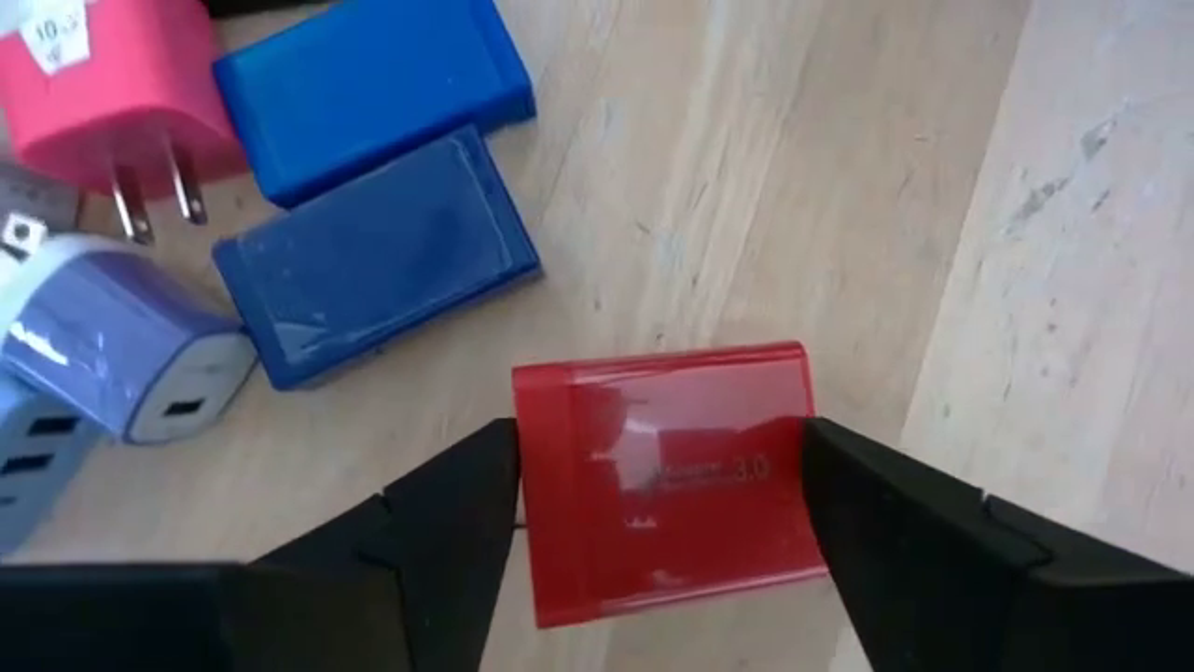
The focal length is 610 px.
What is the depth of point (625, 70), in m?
0.127
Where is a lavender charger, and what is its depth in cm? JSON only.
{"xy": [112, 346], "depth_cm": 10.0}
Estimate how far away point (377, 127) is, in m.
0.111
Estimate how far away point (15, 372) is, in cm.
10.1
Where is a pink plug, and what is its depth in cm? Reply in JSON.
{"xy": [103, 84], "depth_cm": 10.0}
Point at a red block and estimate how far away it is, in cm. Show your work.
Pixel: (663, 475)
Endpoints: (523, 497), (798, 474)
Apparent size = √((798 − 523)² + (497 − 474)²) = 276 px
Real size ≈ 4.6 cm
Distance = focal length × real size ÷ apparent size = 610 × 4.6 ÷ 276 = 10.2 cm
